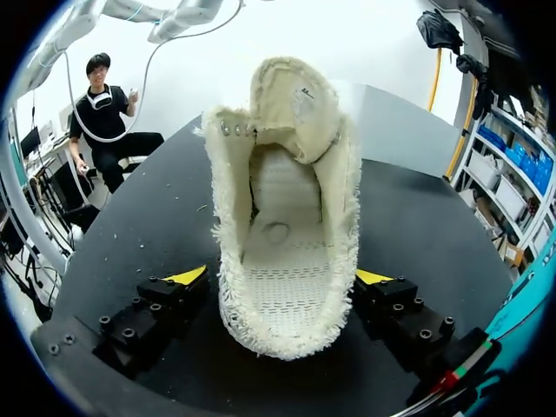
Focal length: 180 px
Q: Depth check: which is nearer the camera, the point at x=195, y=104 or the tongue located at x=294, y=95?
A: The tongue located at x=294, y=95
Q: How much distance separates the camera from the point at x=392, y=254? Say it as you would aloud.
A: Six inches
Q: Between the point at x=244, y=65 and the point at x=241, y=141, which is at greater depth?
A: The point at x=244, y=65
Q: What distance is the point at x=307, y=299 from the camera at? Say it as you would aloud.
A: Four inches
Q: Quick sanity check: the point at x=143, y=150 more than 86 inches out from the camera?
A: Nope
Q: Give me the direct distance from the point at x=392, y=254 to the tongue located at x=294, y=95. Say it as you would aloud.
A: Seven inches
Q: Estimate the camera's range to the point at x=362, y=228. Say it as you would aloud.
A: Seven inches
